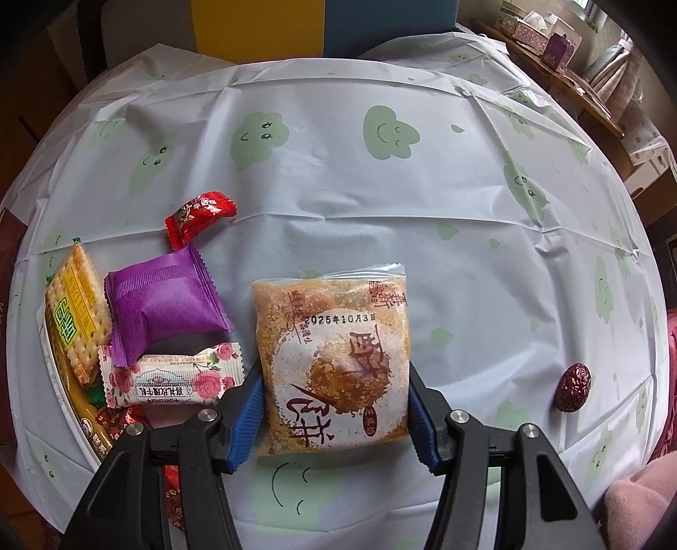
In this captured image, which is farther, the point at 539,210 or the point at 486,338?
the point at 539,210

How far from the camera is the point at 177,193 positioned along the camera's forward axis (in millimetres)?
142

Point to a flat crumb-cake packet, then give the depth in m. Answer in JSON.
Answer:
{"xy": [335, 358], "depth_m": 0.095}

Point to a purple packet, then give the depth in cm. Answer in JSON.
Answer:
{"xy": [166, 305], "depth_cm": 9.8}

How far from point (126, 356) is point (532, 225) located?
10.46 inches

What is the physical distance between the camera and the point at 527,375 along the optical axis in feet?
0.388

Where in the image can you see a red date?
(572, 388)

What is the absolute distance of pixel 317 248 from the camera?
13.6 cm

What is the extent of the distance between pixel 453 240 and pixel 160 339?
6.55 inches

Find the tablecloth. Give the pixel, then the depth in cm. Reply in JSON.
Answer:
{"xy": [339, 169], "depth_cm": 15.3}

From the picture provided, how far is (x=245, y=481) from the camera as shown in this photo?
9.9 cm

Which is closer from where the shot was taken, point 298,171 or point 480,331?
point 480,331

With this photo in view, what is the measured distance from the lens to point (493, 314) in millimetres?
129

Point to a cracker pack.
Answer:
(79, 313)

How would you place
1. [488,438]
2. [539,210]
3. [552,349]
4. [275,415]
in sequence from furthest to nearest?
[539,210] → [552,349] → [275,415] → [488,438]

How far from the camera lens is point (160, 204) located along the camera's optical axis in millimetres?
140

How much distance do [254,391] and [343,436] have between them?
1.51 inches

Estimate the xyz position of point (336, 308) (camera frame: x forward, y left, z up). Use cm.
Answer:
(9.9, -0.1, -0.5)

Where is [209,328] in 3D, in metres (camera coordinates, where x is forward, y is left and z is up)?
(0.110, 0.057, -0.015)

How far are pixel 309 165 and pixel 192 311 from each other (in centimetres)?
11.3

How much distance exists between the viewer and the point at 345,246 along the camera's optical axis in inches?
5.40

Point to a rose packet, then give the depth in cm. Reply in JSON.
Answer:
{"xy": [174, 377], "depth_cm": 9.8}

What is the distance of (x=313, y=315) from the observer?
9.8 centimetres
